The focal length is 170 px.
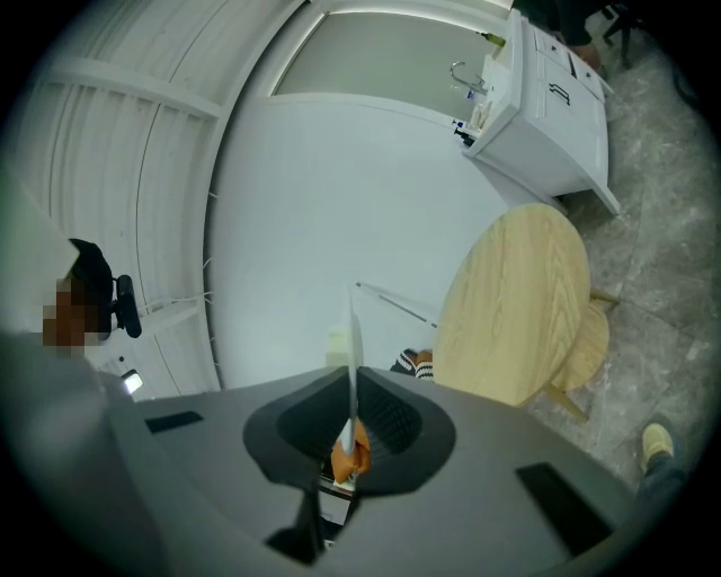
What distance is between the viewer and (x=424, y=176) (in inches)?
34.02

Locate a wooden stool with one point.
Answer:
(580, 348)

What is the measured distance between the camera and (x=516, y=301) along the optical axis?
0.289 meters

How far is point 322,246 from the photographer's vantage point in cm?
111.6

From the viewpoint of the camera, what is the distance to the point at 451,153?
2.578 ft

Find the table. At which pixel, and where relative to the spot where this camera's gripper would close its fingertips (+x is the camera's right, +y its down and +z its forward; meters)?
[518, 303], offset (0.338, -0.016, 0.174)

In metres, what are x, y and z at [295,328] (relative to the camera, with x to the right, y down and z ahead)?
(-0.550, 0.361, 1.366)

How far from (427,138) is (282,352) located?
203.3cm

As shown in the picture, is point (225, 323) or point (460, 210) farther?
point (225, 323)

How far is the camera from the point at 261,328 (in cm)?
147.1

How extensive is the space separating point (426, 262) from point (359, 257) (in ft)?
1.370

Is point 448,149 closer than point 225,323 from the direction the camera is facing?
Yes

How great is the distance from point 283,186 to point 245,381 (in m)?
2.377

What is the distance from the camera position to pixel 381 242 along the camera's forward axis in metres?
1.028

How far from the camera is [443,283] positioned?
1.011 metres

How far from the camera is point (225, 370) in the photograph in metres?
1.917

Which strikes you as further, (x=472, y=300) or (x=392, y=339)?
(x=392, y=339)

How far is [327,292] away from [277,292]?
0.449m

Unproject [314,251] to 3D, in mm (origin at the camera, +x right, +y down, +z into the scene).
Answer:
(-317, -235, 1140)
